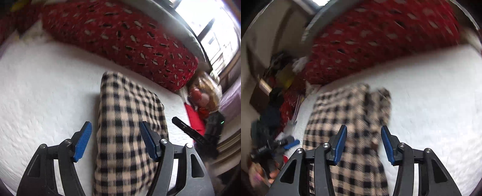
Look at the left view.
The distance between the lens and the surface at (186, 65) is 0.447m.
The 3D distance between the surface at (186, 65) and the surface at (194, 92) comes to 0.422m.
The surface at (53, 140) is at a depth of 0.134m.
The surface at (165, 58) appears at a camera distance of 0.435m.
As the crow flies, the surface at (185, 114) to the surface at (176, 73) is 0.293m.
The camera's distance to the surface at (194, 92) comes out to 0.680m.
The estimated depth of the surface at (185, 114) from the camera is 0.516m.
